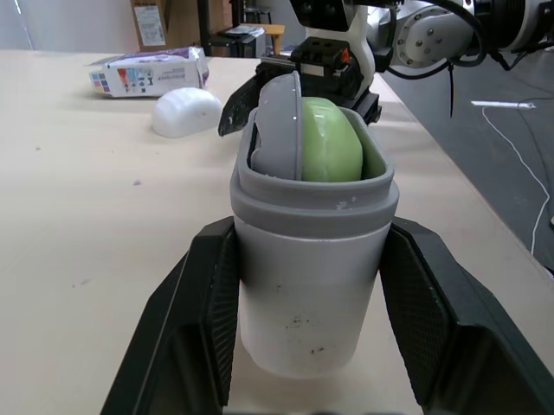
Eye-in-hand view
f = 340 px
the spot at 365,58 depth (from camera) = 291 mm
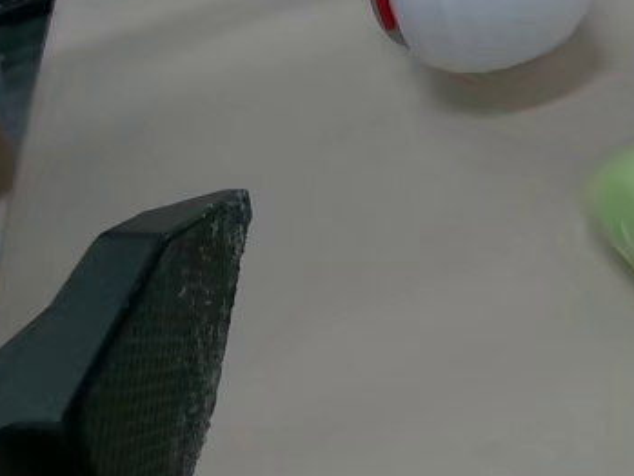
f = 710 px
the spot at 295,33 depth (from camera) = 282 mm
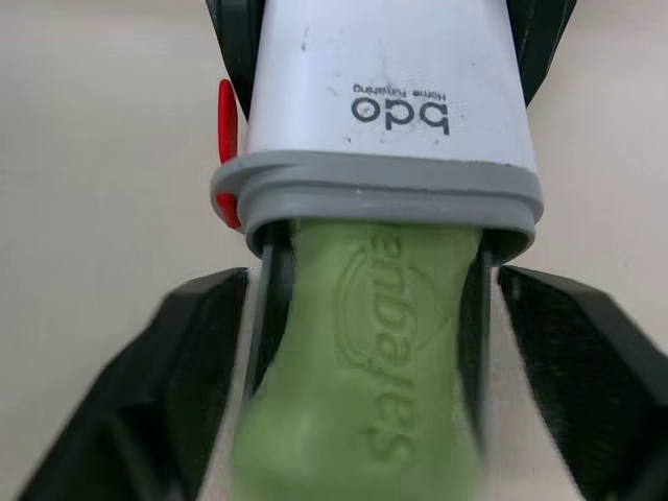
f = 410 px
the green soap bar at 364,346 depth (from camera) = 67 mm
